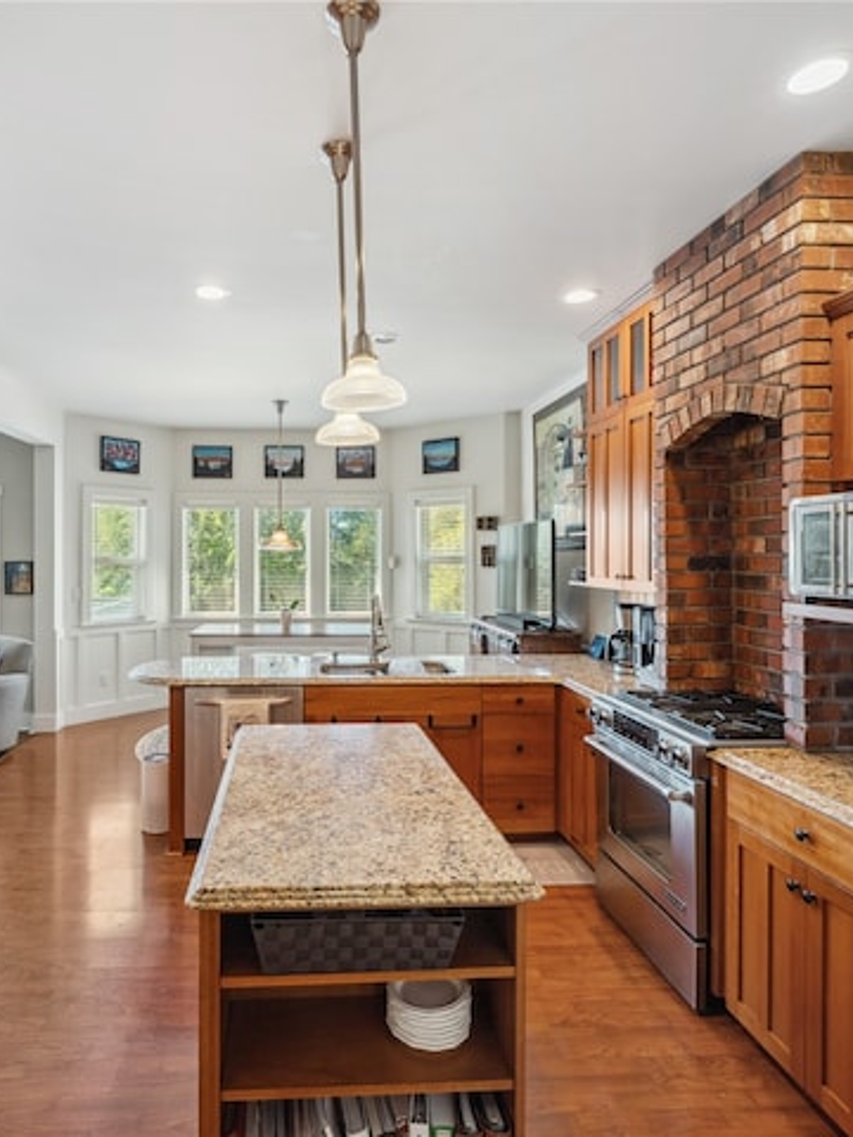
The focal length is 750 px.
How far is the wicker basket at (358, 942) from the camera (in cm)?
138.5
